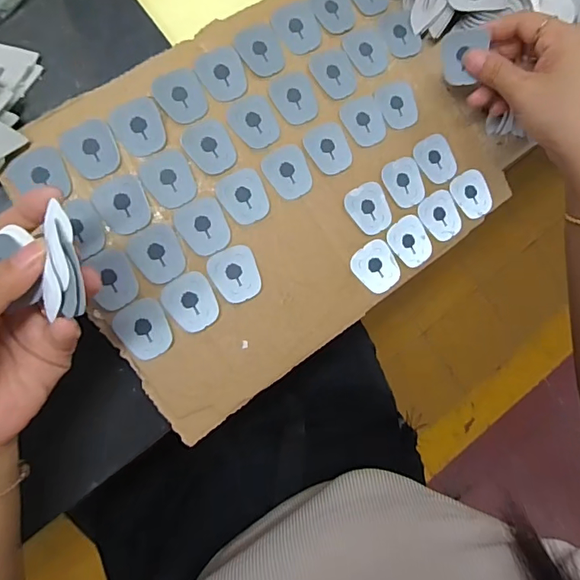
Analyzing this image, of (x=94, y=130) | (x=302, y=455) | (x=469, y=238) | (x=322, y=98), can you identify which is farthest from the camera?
(x=469, y=238)

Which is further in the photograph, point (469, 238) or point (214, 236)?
point (469, 238)

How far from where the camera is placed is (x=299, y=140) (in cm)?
34.3

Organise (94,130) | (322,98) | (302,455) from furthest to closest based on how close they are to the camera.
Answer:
(302,455), (322,98), (94,130)

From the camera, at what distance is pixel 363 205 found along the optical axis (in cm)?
35.5

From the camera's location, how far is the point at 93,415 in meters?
0.338

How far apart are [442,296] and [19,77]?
3.565 ft

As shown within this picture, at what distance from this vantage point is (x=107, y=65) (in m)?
0.323

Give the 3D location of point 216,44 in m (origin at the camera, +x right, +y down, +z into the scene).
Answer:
(-0.054, -0.183, 0.329)

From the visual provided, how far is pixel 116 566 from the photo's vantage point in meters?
0.472

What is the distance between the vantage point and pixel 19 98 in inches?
12.26

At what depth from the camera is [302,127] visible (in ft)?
1.128

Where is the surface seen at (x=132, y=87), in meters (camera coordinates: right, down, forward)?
(-0.111, -0.145, 0.318)

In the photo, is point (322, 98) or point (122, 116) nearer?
point (122, 116)

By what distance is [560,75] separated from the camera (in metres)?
0.285

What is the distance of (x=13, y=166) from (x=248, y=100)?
16.7cm

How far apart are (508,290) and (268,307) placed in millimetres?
1019

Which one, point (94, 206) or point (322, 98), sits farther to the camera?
point (322, 98)

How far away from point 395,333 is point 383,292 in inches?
34.85

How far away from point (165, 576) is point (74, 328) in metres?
0.328

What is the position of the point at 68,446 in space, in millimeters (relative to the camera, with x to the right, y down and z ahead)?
(-154, 108, 335)

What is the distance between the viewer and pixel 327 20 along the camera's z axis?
34.7 cm

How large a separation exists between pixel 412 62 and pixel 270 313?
0.239m
